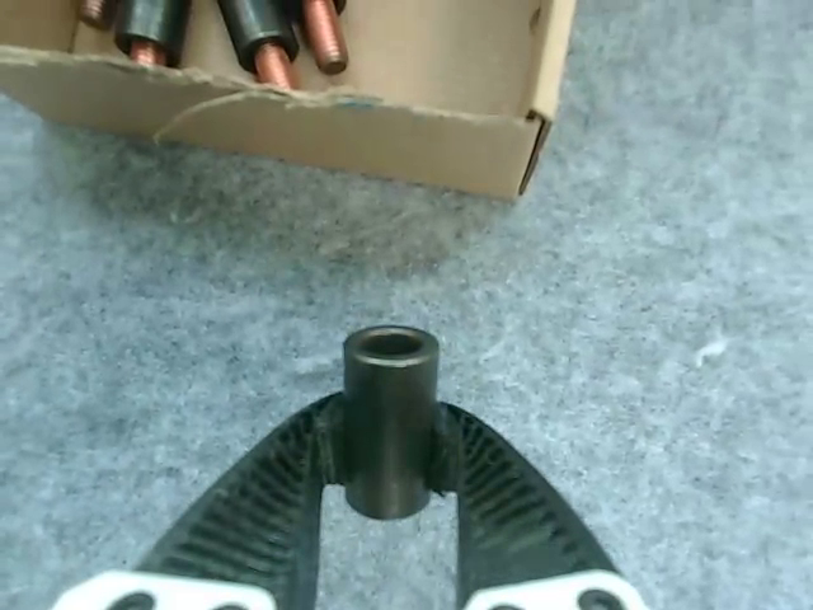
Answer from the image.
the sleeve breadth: 0.8 in
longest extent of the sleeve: 1.5 in
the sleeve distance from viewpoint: 4.3 in
